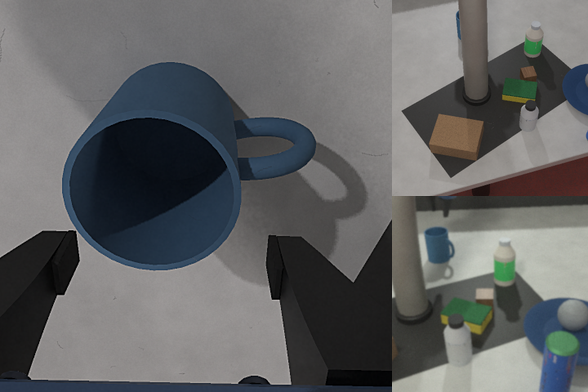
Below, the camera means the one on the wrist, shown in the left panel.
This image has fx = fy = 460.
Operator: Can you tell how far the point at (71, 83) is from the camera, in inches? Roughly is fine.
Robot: approx. 10 inches
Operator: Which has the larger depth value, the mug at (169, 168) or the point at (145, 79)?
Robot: the mug at (169, 168)
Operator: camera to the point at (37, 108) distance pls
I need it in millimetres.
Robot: approx. 267 millimetres
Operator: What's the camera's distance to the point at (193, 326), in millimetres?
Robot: approx. 336 millimetres
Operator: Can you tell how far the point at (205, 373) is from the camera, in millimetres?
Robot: approx. 357 millimetres
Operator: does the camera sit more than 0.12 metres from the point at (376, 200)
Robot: yes
